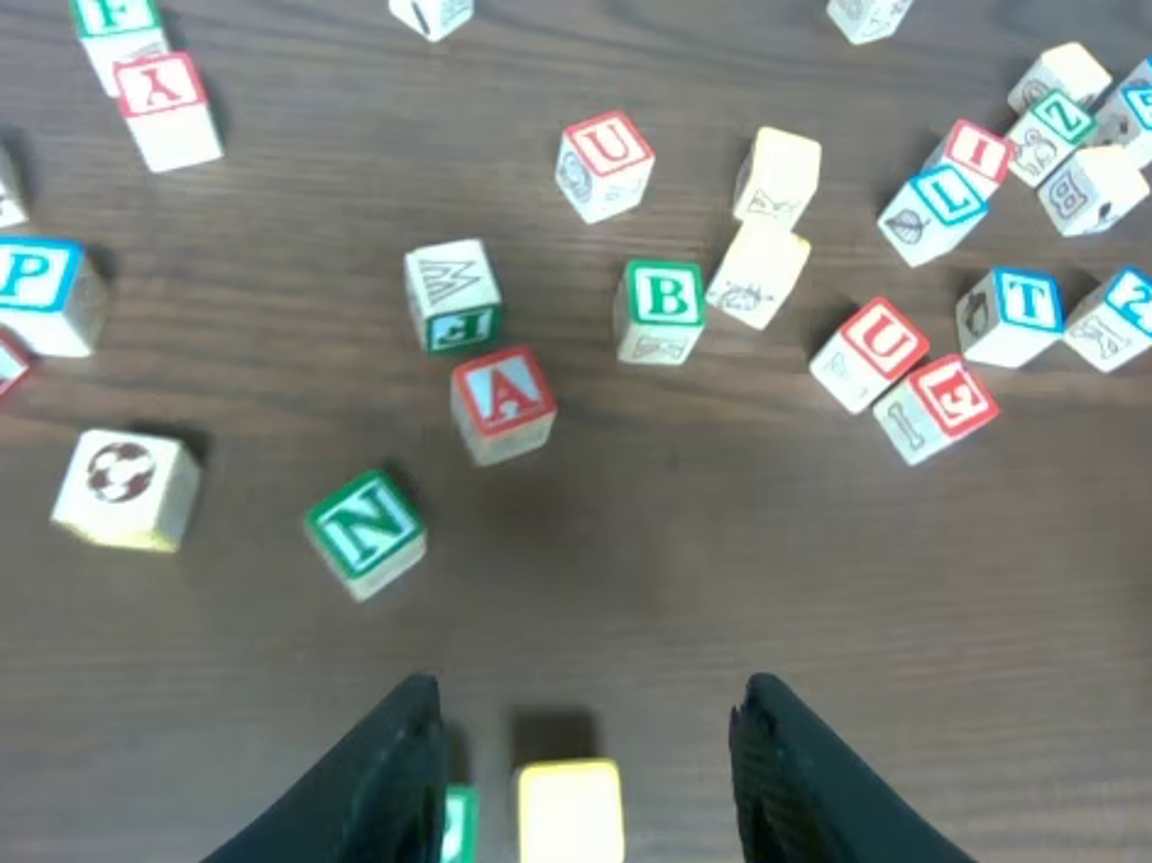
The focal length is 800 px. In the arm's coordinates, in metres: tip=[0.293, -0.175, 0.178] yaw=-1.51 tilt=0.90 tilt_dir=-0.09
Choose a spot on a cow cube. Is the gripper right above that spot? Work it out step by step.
Cow cube: at (1123, 316)
Spot straight below the gripper: (473, 771)
Error right in the image ≈ 0.272 m
Error up in the image ≈ 0.188 m
Image right, in the arm's axes = (cos(yaw), sin(yaw)) = (cos(-1.51), sin(-1.51)) = (0.061, -0.998)
Image up, in the arm's axes = (-sin(yaw), cos(yaw)) = (0.998, 0.061)
Move = error right × image right + error up × image up = 0.272 × (0.061, -0.998) + 0.188 × (0.998, 0.061) = (0.204, -0.260) m
New position = tip + move = (0.293, -0.175) + (0.204, -0.260) = (0.497, -0.435) m
Distance to move = √(0.204² + (-0.260)²) = 0.330 m
Lined up (within 0.02 m)? 0.330 ≥ 0.02, so no
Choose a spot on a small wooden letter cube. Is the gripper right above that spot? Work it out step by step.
Small wooden letter cube: at (607, 155)
Spot straight below the gripper: (473, 771)
Error right in the image ≈ 0.039 m
Error up in the image ≈ 0.241 m
Image right, in the arm's axes = (cos(yaw), sin(yaw)) = (cos(-1.51), sin(-1.51)) = (0.061, -0.998)
Image up, in the arm's axes = (-sin(yaw), cos(yaw)) = (0.998, 0.061)
Move = error right × image right + error up × image up = 0.039 × (0.061, -0.998) + 0.241 × (0.998, 0.061) = (0.243, -0.024) m
New position = tip + move = (0.293, -0.175) + (0.243, -0.024) = (0.536, -0.199) m
Distance to move = √(0.243² + (-0.024)²) = 0.244 m
Lined up (within 0.02 m)? 0.244 ≥ 0.02, so no
